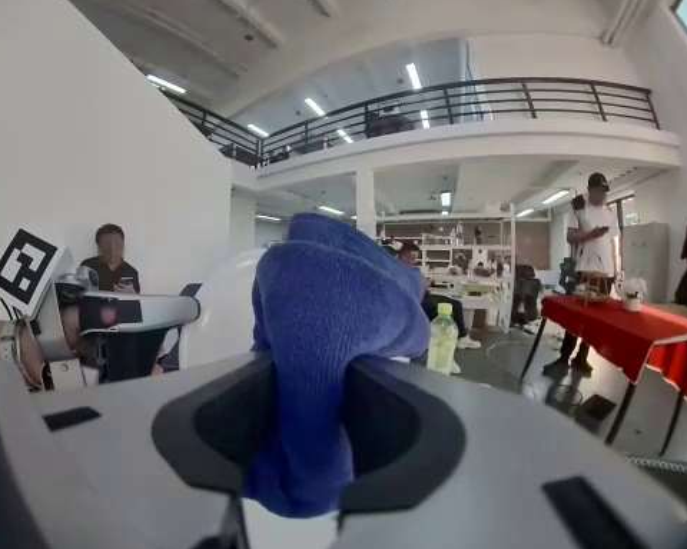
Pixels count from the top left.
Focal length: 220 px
depth reading for pixel (490, 143) ... 2.4 m
depth reading for pixel (467, 315) ... 2.9 m
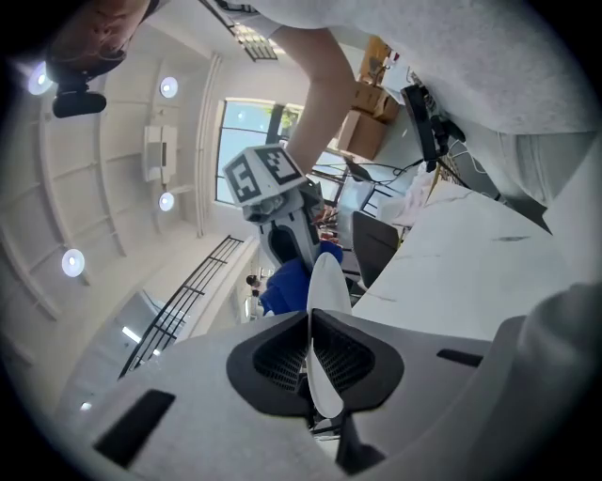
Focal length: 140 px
depth reading for pixel (196, 166) ... 3.6 m
depth reading for the cloth @ (287, 287) ... 0.2 m
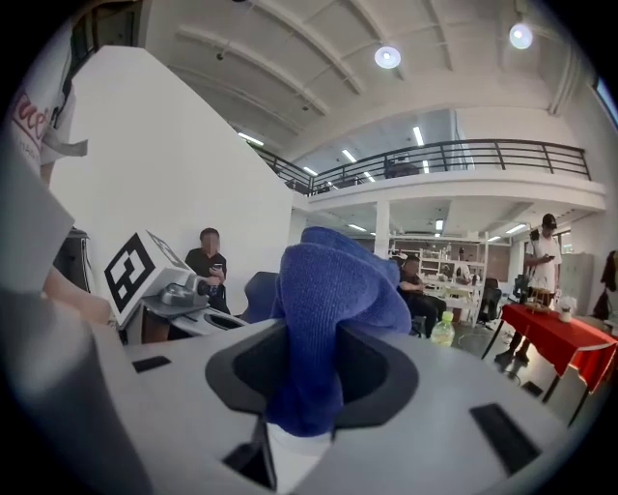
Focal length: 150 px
depth reading for pixel (227, 131) ... 1.5 m
depth reading for pixel (280, 113) ... 4.4 m
